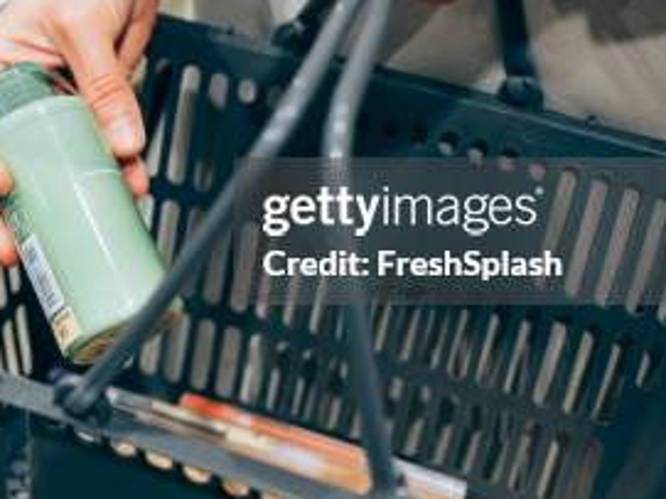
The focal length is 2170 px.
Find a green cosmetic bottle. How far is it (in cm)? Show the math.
Location: (70, 212)
Endpoints: (15, 65), (114, 337)
Size in the image = √((114 − 15)² + (337 − 65)²) = 289 px
True size ≈ 12.6 cm
Distance = focal length × true size ÷ size in the image = 2170 × 12.6 ÷ 289 = 94.6 cm
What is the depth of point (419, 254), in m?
1.07
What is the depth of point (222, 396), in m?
1.13
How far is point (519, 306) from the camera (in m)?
1.06
